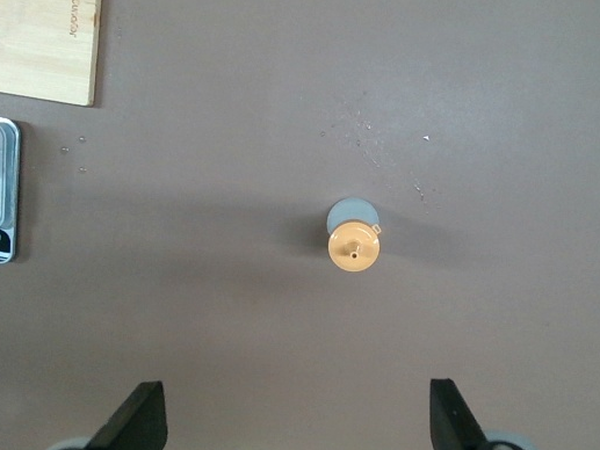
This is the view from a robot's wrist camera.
Q1. Looking at this photo, would you say pixel column 554, row 59 is nearer to the camera than pixel column 117, row 302?
A1. Yes

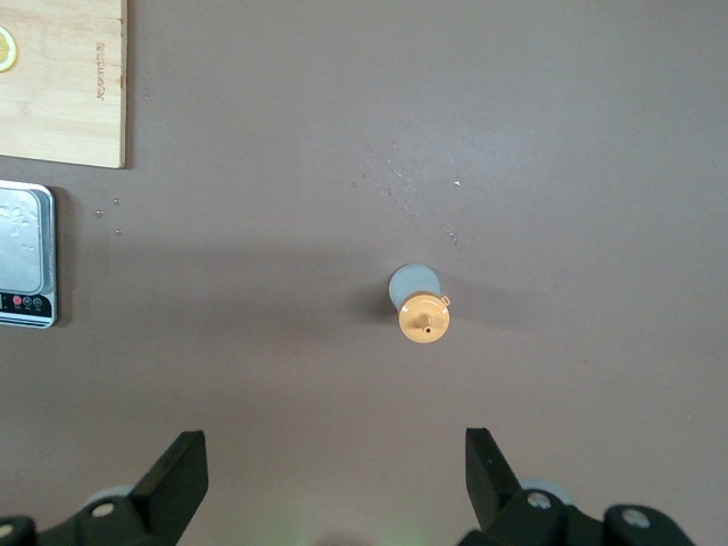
Q2. Looking at this photo, would you say pixel column 519, row 102 is nearer to the camera than pixel column 291, row 499?
A2. Yes

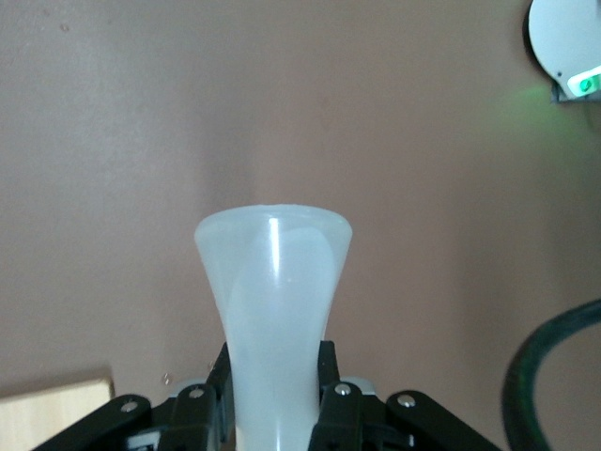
Q3. Looking at this photo, would you say pixel column 54, row 401 is nearer to the camera than pixel column 389, row 44?
A3. Yes

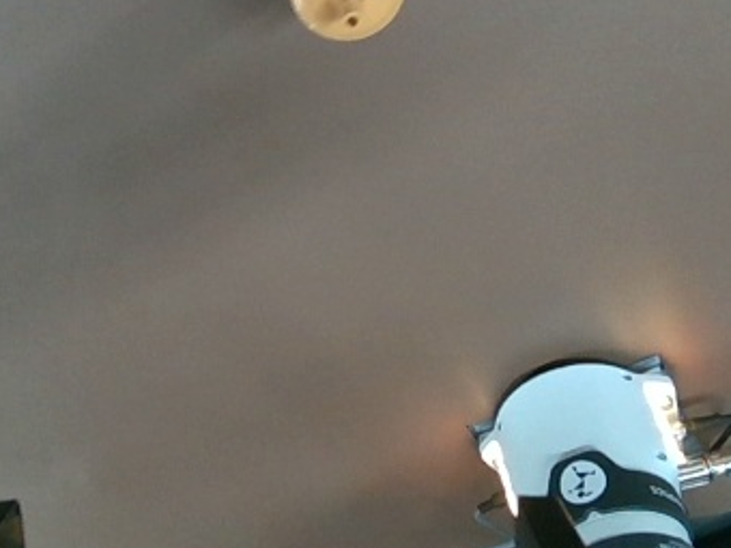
Q4. Looking at this photo, would you say pixel column 41, row 420 is nearer to the camera than pixel column 409, row 149?
A4. No

